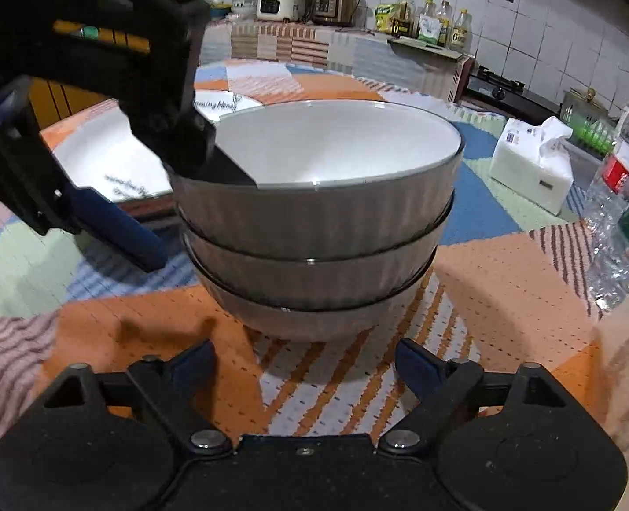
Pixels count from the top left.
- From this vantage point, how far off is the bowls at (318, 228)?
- Roughly 0.088 m.
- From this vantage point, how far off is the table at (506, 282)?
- Roughly 0.224 m.
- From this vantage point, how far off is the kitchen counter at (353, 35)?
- Roughly 1.128 m.
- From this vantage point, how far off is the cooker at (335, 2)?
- Roughly 1.229 m.
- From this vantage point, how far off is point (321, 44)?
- Roughly 1.207 m.
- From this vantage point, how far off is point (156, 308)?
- Roughly 0.179 m.
